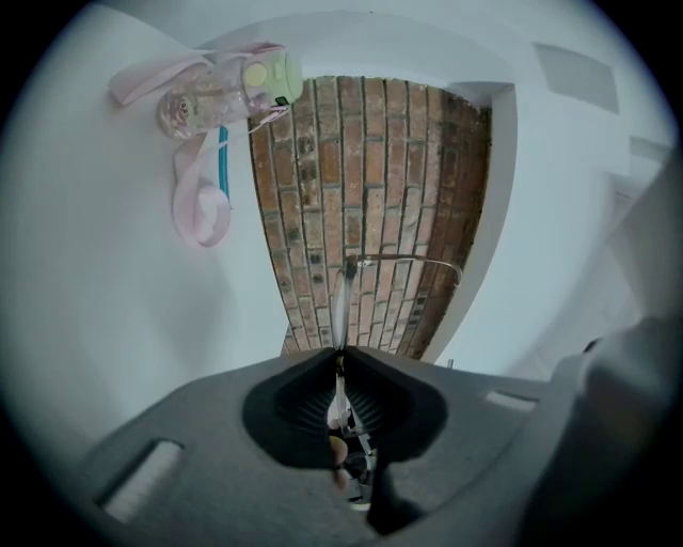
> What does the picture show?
A fisheye view from a gripper shows a bottle with a pink strap on a white surface, beside an area of reddish-brown brick.
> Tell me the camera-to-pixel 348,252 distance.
50.4 cm
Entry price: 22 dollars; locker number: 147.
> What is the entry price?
22 dollars
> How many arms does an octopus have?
Eight arms
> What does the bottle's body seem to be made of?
Clear plastic
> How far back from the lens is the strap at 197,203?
18.8 cm
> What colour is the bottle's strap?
The strap is pale pink.
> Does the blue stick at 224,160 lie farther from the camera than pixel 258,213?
no
